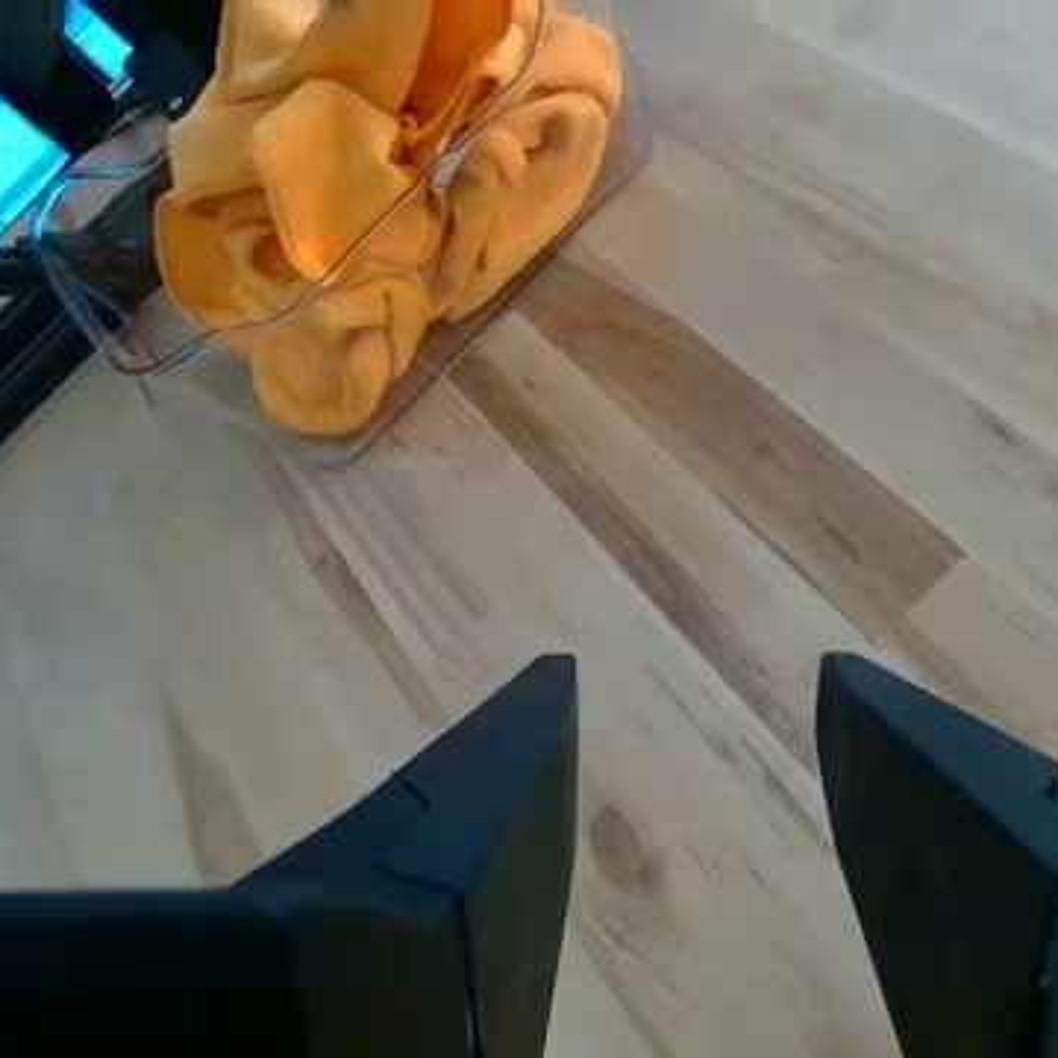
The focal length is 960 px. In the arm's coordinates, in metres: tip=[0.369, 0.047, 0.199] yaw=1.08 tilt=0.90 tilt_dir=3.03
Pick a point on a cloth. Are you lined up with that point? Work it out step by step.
Cloth: pixel (354, 86)
Spot straight below the gripper: (964, 882)
Offset right in the picture ≈ -0.167 m
Offset up in the picture ≈ 0.286 m
Picture right, in the arm's axes = (cos(yaw), sin(yaw)) = (cos(1.08), sin(1.08)) = (0.471, 0.882)
Picture up, in the arm's axes = (-sin(yaw), cos(yaw)) = (-0.882, 0.471)
Move = offset right · picture right + offset up · picture up = -0.167 · (0.471, 0.882) + 0.286 · (-0.882, 0.471) = (-0.331, -0.013) m
Goal = tip + move = (0.369, 0.047) + (-0.331, -0.013) = (0.038, 0.034) m
Length of the move = √((-0.331)² + (-0.013)²) = 0.331 m
Lined up (within 0.02 m)? 0.331 ≥ 0.02, so no
